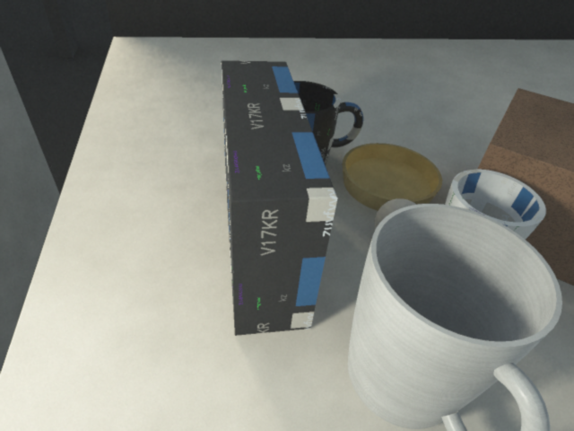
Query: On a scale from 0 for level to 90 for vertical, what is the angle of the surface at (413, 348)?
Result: 88 degrees
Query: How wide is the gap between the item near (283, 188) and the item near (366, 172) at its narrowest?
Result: 6.4 centimetres
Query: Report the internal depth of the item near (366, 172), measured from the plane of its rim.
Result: 1.5 centimetres
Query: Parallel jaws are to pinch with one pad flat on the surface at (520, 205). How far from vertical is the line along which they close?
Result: 84 degrees
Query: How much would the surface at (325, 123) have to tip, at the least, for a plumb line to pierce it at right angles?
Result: 89 degrees
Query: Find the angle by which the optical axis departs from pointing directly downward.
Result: 48 degrees
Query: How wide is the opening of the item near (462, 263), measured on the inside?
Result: 8.4 centimetres
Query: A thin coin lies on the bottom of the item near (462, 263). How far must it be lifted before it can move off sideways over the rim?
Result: 10.4 centimetres
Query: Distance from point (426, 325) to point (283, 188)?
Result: 9.3 centimetres
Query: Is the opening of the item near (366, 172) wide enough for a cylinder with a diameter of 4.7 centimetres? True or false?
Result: true
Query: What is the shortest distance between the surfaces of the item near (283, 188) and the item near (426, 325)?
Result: 2.3 centimetres
